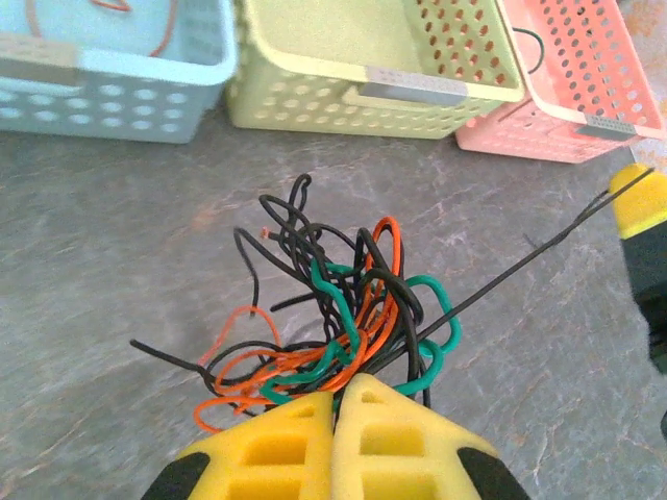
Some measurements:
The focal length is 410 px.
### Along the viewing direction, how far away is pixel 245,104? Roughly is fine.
249 mm.

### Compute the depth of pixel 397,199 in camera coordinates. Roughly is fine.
325 mm.

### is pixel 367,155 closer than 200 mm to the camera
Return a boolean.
False

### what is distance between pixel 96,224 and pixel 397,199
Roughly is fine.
210 mm.

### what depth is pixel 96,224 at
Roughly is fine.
222 mm.

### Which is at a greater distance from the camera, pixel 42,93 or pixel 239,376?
Pixel 239,376.

